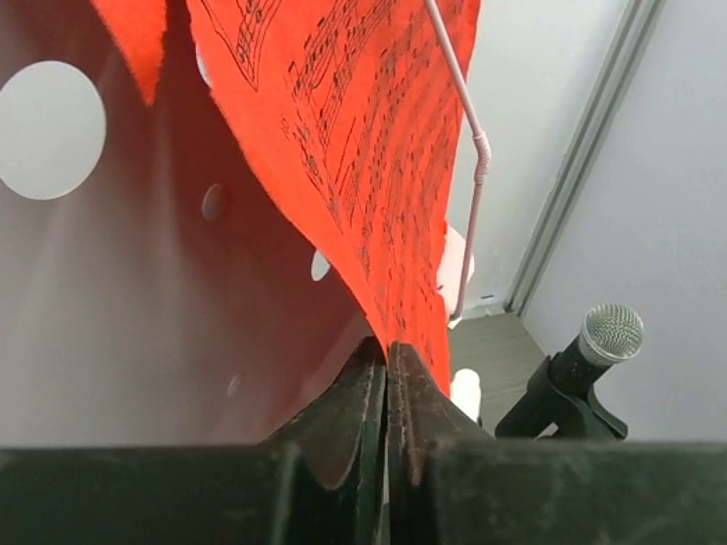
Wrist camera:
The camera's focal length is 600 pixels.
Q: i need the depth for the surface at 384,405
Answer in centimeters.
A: 10.6 cm
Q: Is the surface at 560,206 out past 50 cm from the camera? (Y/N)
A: Y
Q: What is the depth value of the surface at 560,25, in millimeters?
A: 698 mm
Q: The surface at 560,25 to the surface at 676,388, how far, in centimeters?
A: 47.0 cm
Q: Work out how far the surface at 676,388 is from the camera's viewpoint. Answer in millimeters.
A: 738 mm
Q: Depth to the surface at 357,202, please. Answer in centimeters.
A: 16.7 cm
